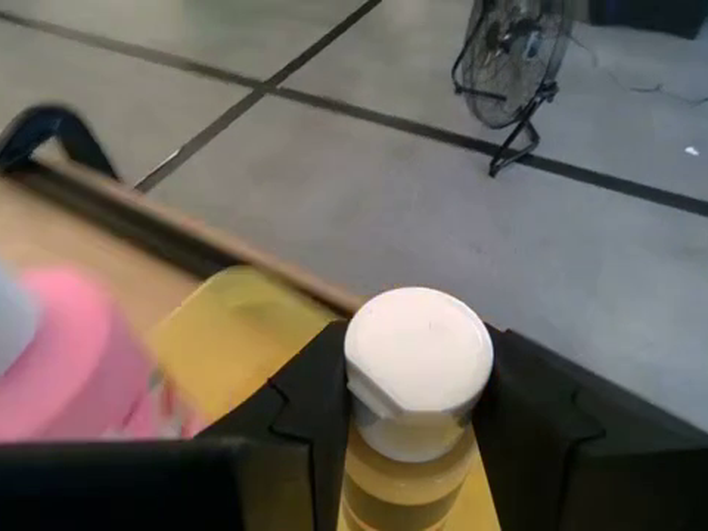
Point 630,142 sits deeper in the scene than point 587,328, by 42 cm.
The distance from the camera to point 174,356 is 20 cm.
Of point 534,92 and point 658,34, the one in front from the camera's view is point 534,92.
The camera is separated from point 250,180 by 164 cm.
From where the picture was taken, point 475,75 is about 169 cm away.
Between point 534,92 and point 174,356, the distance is 139 cm.
